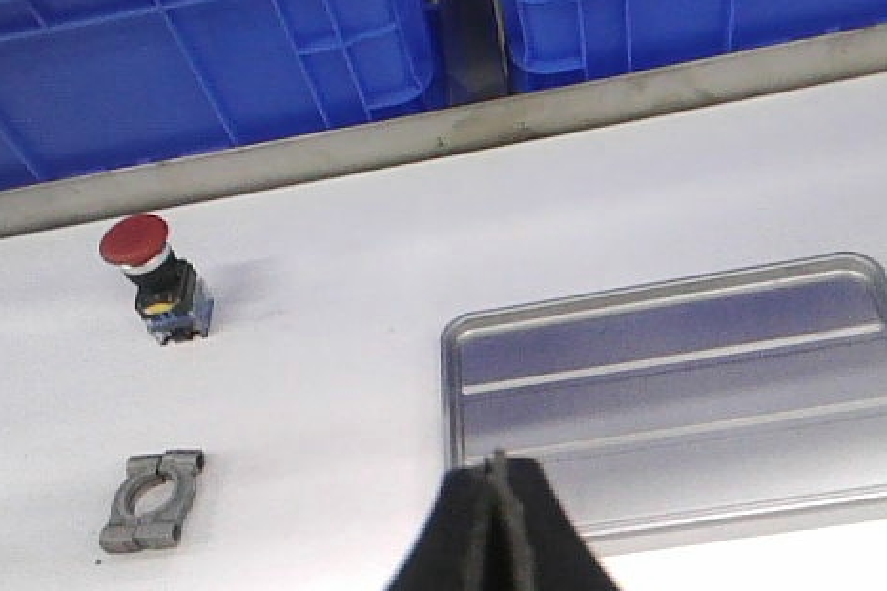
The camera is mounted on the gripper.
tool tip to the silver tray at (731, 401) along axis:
31 cm
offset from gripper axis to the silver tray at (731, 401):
right 12 cm and down 15 cm
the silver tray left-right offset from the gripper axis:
right 12 cm
